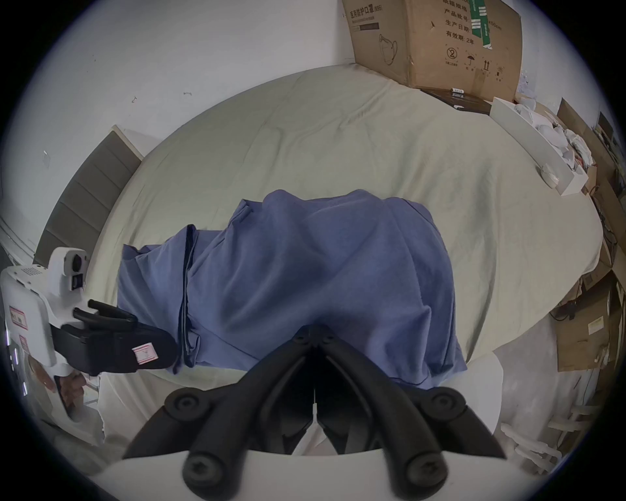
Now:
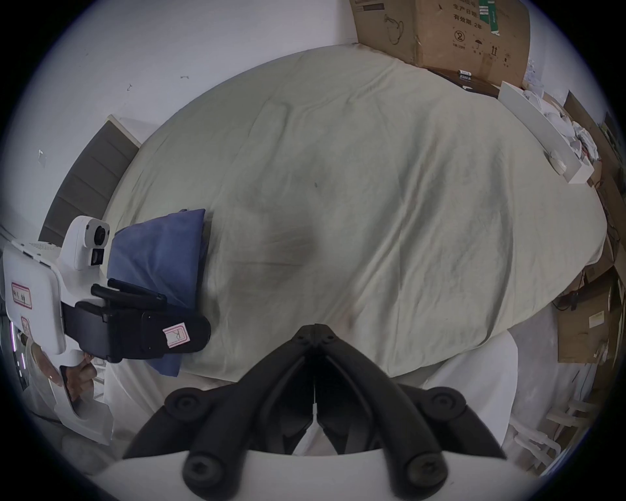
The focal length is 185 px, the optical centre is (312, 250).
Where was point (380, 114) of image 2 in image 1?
[369, 141]
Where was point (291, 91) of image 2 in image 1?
[286, 116]
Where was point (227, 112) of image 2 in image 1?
[226, 134]
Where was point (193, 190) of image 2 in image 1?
[191, 212]
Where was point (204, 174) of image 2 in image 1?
[201, 197]
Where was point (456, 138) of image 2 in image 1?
[442, 163]
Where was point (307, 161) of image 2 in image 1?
[297, 190]
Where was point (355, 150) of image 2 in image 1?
[343, 179]
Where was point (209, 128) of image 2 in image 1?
[208, 150]
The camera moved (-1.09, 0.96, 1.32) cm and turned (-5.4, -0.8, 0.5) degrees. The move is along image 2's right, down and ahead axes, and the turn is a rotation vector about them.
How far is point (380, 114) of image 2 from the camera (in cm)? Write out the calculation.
Match in image 1: (369, 141)
Lens distortion: too large to triangulate
Estimated depth ~ 21.1 cm
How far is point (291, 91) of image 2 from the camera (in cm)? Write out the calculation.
Match in image 1: (286, 116)
Lens distortion: too large to triangulate
Estimated depth ~ 30.3 cm
